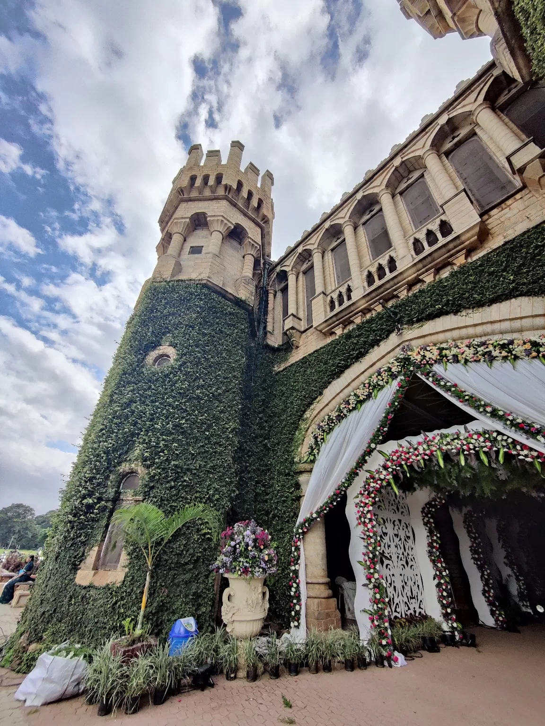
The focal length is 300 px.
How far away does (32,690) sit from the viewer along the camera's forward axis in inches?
133

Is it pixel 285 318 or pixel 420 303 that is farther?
pixel 285 318

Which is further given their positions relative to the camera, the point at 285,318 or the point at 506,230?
the point at 285,318

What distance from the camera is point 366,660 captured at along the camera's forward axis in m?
4.43

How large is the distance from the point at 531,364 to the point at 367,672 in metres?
4.82

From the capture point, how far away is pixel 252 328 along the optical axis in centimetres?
990

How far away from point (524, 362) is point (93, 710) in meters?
6.64

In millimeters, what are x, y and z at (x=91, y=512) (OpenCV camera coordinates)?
(-3420, 2821, 5723)

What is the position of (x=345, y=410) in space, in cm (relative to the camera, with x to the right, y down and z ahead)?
(153, 101, 638)

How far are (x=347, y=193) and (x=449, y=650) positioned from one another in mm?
11602

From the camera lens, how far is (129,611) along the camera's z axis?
494cm

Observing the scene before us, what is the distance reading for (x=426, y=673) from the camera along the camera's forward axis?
4.11m

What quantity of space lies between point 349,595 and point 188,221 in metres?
11.9

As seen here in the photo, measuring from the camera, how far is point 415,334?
6043 mm

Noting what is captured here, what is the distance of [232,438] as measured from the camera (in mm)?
7035

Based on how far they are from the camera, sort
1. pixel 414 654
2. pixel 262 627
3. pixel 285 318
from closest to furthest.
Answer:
pixel 414 654, pixel 262 627, pixel 285 318

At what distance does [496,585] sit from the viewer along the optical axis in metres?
7.45

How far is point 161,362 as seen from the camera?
773cm

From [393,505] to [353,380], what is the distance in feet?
9.14

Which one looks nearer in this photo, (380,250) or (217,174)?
(380,250)

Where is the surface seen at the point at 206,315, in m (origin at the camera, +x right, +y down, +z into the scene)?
(-1.86, -1.31, 8.45)

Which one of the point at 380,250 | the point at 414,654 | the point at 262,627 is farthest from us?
the point at 380,250

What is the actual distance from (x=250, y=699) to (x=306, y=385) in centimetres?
565
